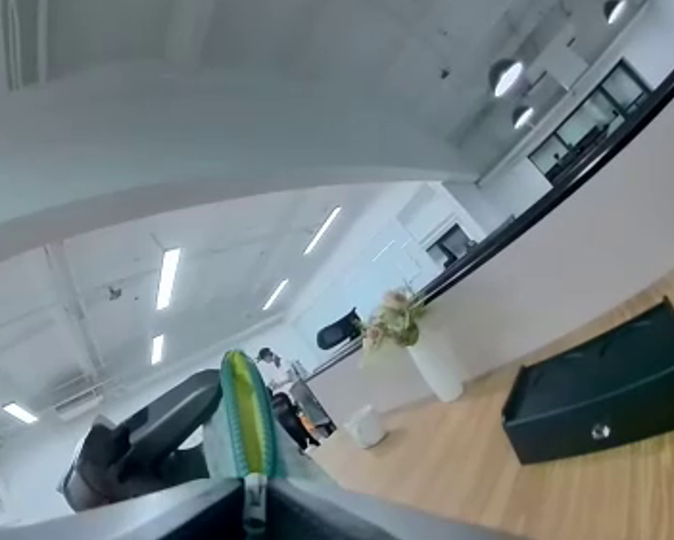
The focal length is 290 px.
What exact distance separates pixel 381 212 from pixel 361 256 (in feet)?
2.855

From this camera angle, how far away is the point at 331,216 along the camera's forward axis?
16.209ft

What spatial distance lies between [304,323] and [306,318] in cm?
12.0

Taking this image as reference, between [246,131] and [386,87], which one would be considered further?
[386,87]

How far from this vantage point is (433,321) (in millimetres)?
753

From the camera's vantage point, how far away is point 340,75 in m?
3.119

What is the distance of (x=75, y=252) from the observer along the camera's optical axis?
7.316 feet

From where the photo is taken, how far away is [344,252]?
230.19 inches

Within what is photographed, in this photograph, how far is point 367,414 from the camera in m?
0.732

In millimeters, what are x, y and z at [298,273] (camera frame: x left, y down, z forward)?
(737, 65, 5696)

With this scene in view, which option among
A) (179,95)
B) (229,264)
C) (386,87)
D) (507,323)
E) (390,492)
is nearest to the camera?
(390,492)

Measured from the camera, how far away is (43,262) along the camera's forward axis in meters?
1.965

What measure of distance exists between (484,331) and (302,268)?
5.119 metres

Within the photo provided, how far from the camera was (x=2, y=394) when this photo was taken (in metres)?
2.153

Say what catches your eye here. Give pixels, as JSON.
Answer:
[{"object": "green zipper", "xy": [244, 412]}]

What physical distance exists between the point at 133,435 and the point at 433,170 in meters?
4.378

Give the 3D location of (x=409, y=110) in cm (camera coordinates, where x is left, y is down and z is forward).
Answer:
(-113.7, -234.7, 430.7)

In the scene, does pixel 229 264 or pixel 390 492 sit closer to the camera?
pixel 390 492
